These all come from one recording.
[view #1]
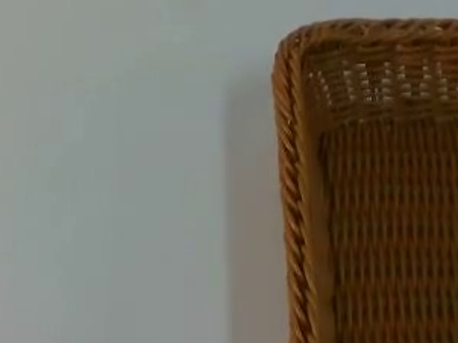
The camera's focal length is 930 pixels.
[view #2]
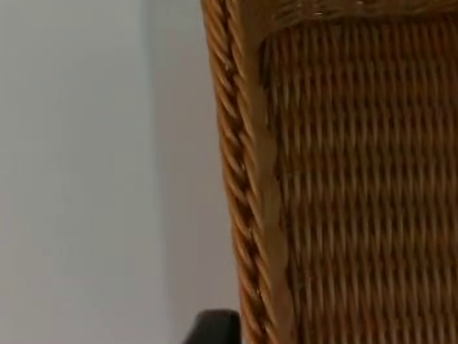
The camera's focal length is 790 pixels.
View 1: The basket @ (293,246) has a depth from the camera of 0.44 m.
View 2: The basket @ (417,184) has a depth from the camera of 0.38 m.
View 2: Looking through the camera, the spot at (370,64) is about 0.39 m away.
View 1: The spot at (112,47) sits 0.60 m from the camera.
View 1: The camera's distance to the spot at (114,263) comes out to 0.50 m.
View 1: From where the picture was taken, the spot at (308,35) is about 0.53 m away.
